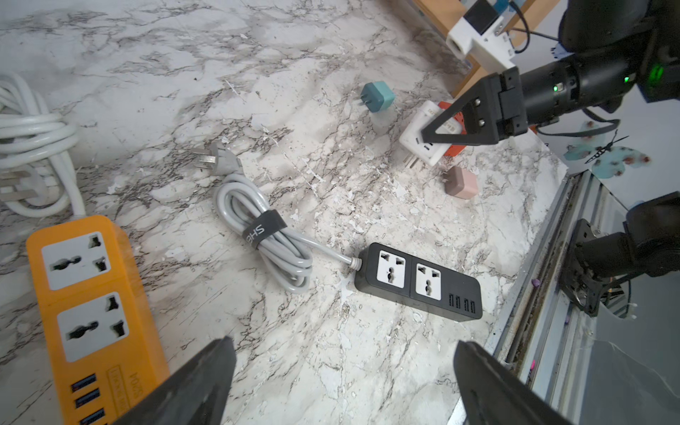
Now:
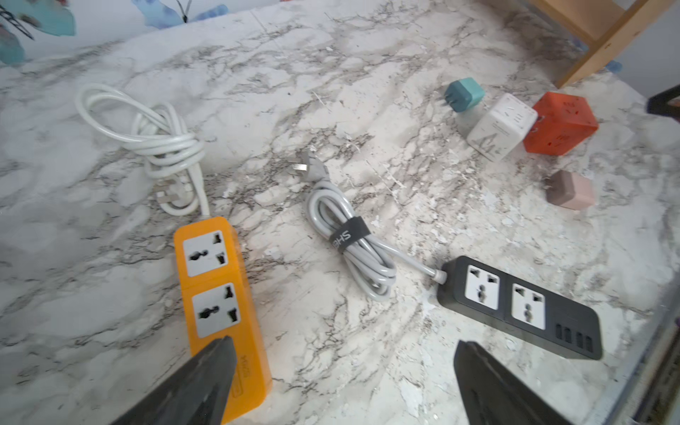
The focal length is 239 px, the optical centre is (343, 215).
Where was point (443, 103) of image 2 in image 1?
[360, 103]
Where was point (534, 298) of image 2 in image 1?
[433, 274]
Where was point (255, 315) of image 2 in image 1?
[153, 325]
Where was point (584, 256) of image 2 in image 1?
[472, 237]
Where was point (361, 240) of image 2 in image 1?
[277, 234]
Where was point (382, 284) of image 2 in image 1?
[299, 276]
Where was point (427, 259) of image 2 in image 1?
[345, 248]
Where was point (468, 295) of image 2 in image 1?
[379, 278]
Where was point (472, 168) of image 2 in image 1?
[385, 164]
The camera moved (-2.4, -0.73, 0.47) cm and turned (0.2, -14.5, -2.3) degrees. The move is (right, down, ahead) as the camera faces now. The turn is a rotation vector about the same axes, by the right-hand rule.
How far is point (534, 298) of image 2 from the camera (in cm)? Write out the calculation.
Match in image 1: (433, 274)
Lens distortion: small
Without the rotation = (433, 274) rotated by (-0.2, 14.5, 2.3) degrees = (508, 289)
Shift in x = 508 − 534 = -26 px
Pixels from centre = 508 − 343 = 165 px
Depth = (focal length × move right − pixels from centre × move ahead) / shift = (239 × (-2.4) − 165 × 0.47) / (-26) = (-573.6 − 77.55) / (-26) = -651.15 / (-26) = 25.0 cm
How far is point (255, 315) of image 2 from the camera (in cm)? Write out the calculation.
Match in image 1: (153, 325)
Lens distortion: small, but non-square pixels can throw off triangulation
Depth ≈ 23.1 cm
